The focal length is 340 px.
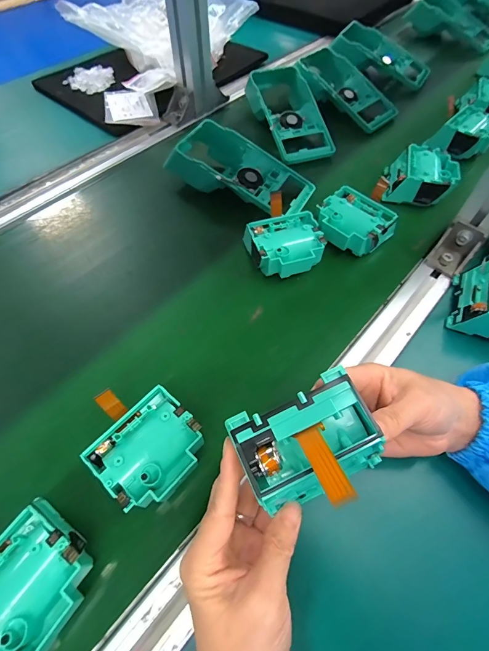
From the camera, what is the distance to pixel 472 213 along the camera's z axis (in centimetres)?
36.3

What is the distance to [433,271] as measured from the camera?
37.8 cm

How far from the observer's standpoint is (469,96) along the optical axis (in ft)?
1.846

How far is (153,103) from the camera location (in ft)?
1.800

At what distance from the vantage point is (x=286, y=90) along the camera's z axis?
22.12 inches

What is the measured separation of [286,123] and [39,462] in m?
0.732

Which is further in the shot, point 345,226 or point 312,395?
point 345,226

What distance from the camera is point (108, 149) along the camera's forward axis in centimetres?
50.1

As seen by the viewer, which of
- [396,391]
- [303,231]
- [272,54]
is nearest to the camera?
[396,391]

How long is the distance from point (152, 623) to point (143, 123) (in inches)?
23.12

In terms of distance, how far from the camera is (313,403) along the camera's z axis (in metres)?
0.185

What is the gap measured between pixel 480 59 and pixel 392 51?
0.237m

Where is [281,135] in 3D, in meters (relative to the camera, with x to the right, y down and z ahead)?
(0.054, -0.278, 0.499)

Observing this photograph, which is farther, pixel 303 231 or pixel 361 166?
pixel 361 166

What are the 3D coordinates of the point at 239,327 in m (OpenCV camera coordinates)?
(-0.005, 0.002, 0.350)

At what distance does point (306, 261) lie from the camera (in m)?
0.353

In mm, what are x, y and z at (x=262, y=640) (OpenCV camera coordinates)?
(9, 151, 164)

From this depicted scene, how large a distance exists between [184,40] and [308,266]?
37.8cm

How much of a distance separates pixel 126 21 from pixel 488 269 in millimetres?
673

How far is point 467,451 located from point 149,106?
61.5 cm

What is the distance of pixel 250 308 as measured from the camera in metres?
0.355

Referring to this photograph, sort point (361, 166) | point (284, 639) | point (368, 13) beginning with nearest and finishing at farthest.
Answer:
1. point (284, 639)
2. point (361, 166)
3. point (368, 13)

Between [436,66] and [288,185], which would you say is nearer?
[288,185]
